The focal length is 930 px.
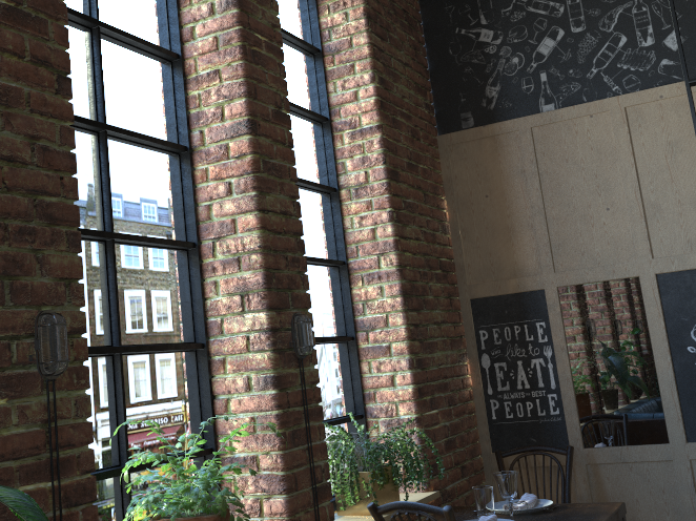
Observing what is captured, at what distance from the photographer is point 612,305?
456cm

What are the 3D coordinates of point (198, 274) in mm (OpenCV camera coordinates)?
(-510, 49, 3142)

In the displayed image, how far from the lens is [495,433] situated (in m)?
4.76

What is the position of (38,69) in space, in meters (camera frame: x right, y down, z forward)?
(-0.75, -0.46, 2.17)

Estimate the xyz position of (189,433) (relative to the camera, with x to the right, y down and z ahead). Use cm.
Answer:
(-51, 56, 304)

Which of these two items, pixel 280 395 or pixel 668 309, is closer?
pixel 280 395

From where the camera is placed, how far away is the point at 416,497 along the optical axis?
3.95m

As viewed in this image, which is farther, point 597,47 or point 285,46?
point 597,47

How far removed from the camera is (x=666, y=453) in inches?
174

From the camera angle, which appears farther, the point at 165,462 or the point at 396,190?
the point at 396,190

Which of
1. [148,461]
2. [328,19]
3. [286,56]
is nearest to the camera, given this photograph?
[148,461]

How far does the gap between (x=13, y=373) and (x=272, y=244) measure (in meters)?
1.28

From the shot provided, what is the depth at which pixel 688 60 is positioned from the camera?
14.7 feet

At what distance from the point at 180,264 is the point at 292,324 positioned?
0.43 metres

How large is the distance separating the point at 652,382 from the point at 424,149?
5.04 feet

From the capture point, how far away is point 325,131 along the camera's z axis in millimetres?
4336

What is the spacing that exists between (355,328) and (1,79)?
2.44 meters

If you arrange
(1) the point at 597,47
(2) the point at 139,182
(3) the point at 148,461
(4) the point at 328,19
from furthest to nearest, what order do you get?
(1) the point at 597,47
(4) the point at 328,19
(2) the point at 139,182
(3) the point at 148,461

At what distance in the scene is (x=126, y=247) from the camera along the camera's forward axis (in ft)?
9.39

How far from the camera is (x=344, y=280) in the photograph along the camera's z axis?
168 inches

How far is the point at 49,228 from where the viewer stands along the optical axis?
214 centimetres

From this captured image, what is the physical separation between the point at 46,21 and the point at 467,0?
10.4 ft

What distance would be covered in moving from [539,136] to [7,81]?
3.20 meters
